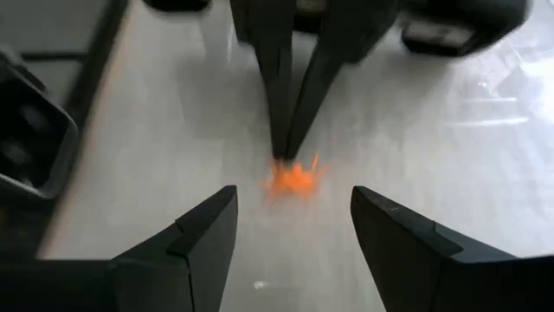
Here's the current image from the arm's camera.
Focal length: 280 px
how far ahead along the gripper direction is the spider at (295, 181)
Around 0.032 metres
